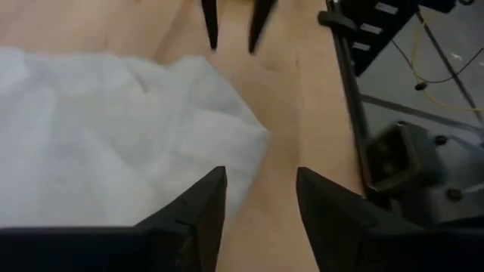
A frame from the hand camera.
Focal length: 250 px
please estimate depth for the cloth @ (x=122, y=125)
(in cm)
17.5 cm.
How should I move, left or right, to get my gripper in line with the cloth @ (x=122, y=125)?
Left.
